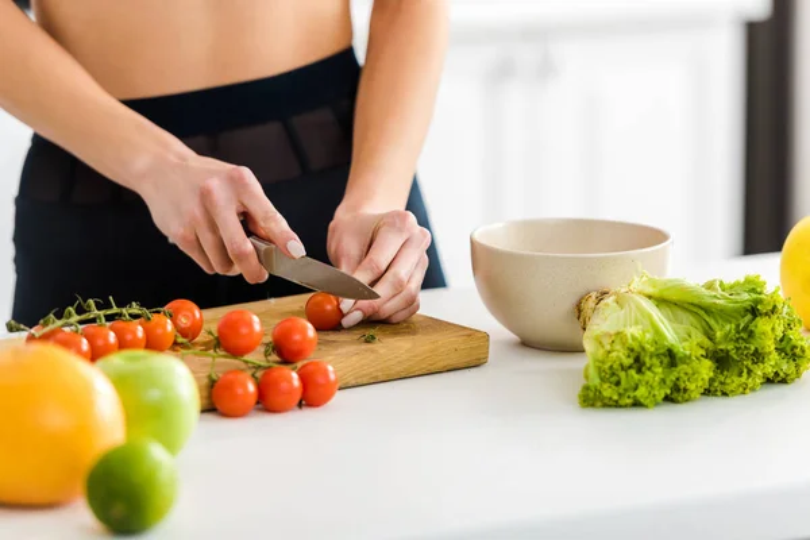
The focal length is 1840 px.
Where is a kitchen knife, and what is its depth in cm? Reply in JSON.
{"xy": [311, 273], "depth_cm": 144.6}
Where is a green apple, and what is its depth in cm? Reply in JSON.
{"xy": [154, 396], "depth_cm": 116.9}
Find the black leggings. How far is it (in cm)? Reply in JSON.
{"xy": [215, 126], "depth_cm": 178.2}
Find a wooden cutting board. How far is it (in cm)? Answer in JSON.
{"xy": [354, 351], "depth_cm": 138.7}
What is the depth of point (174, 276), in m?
1.793
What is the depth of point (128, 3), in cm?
174.6
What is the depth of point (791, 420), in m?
1.282
